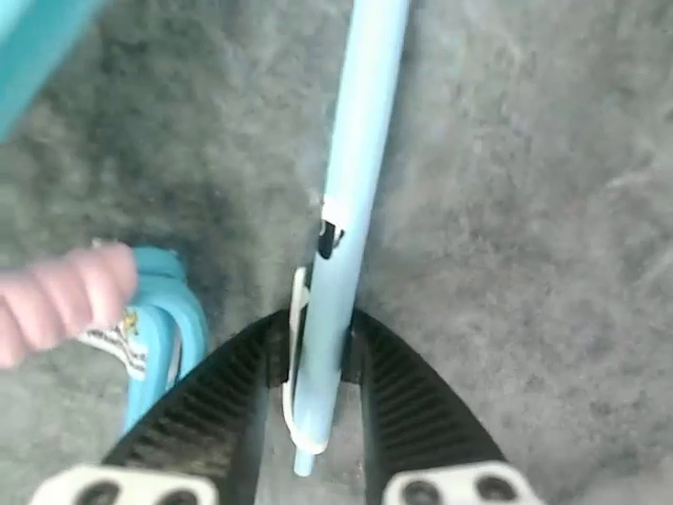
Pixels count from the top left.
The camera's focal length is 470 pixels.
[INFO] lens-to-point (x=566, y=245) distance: 0.11 meters.
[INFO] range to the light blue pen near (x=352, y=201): 0.10 meters.
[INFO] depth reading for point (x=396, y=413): 0.09 meters.
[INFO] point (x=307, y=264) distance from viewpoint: 0.11 meters.
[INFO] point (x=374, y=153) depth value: 0.10 meters.
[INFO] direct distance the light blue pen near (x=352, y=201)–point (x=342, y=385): 0.05 meters.
